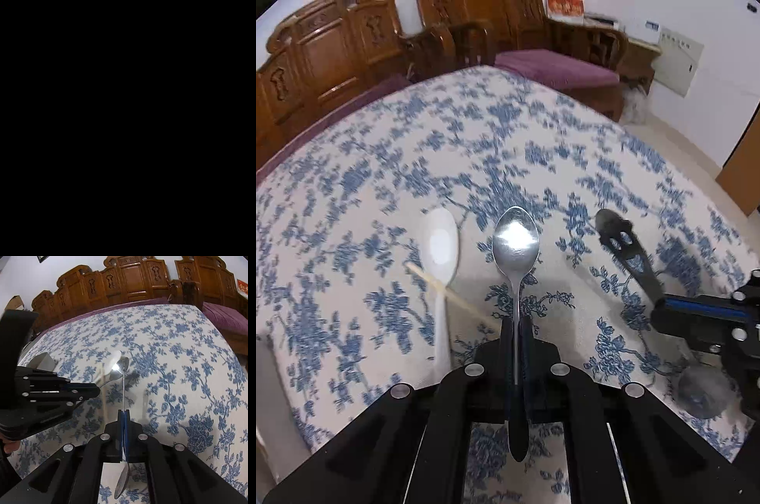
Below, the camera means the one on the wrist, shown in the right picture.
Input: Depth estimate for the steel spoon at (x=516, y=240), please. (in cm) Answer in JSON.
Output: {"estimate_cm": 15.1}
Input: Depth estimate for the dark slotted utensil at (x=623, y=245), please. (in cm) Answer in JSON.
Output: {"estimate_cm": 10.2}
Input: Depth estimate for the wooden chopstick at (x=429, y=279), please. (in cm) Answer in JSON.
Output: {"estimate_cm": 17.9}
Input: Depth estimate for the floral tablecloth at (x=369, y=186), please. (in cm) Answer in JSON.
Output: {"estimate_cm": 24.1}
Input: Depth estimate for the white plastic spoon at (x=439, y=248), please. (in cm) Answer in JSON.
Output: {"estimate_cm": 18.8}
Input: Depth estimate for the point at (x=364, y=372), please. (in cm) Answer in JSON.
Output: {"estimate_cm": 14.2}
